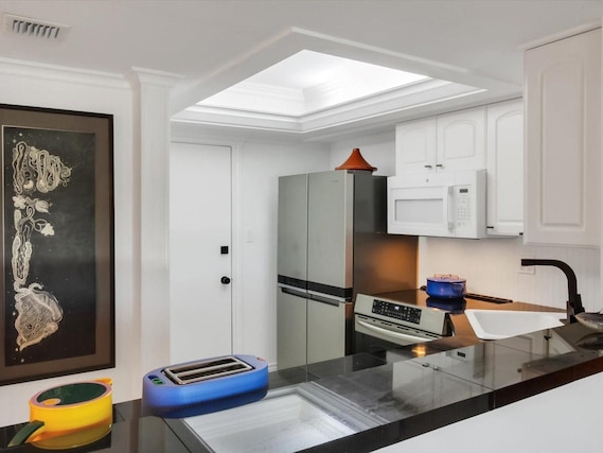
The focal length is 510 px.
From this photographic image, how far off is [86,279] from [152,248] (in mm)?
312

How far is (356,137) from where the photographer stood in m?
4.21

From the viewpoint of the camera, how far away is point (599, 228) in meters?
1.75

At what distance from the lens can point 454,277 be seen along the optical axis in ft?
10.8

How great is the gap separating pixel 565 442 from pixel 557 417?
3.4 inches

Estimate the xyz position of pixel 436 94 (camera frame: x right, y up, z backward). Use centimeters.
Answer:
(76, 74, -288)

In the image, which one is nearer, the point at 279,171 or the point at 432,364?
the point at 432,364

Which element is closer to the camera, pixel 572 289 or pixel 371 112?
pixel 572 289

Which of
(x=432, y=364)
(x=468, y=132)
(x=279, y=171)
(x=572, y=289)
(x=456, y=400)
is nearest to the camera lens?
(x=456, y=400)

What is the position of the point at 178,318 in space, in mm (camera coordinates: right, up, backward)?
(-961, -722, -4045)

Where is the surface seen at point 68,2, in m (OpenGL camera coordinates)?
(-0.71, 0.68, -1.59)

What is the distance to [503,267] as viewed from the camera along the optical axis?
3.19 meters

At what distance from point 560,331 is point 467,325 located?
95 cm

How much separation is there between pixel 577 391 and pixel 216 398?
1011 millimetres

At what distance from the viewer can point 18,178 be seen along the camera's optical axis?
7.18 feet

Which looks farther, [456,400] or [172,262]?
[172,262]

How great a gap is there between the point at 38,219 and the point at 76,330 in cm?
52

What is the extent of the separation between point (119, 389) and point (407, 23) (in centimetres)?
205

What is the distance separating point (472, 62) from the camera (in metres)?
2.14

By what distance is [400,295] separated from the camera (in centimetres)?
342

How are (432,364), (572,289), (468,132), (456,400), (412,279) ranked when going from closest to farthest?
(456,400)
(432,364)
(572,289)
(468,132)
(412,279)

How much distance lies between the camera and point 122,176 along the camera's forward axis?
2.42 metres

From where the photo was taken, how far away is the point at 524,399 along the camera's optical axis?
127cm
